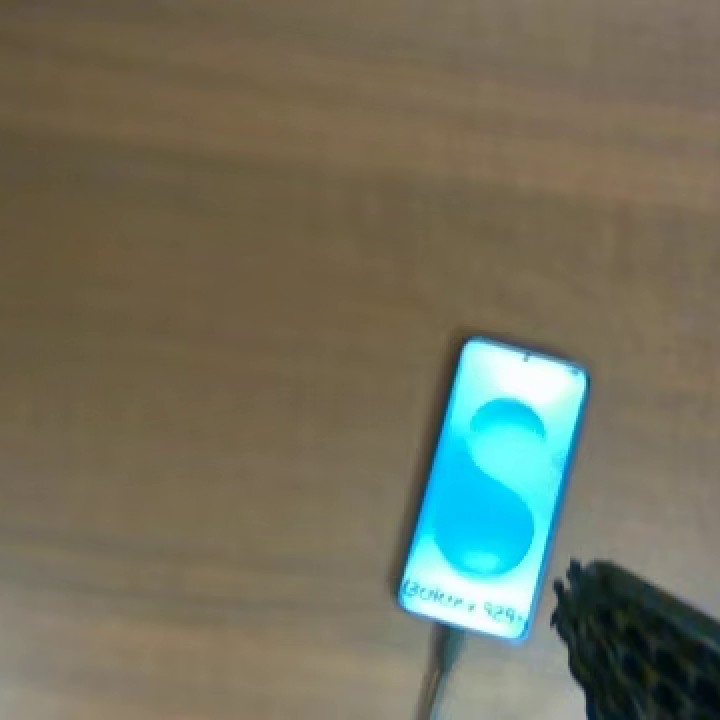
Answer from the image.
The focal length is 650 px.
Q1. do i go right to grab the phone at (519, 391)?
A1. Yes.

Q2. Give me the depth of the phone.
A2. Around 35.8cm.

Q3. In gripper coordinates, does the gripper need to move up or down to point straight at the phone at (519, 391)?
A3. Down.

